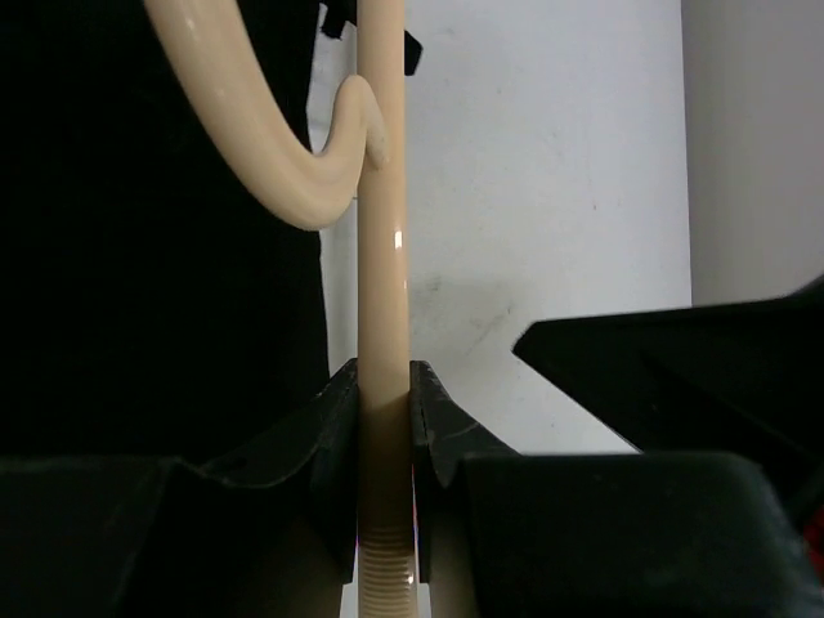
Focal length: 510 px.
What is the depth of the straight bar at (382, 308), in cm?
13.3
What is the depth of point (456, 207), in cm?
28.8
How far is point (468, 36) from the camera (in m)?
0.29
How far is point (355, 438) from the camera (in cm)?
10.4
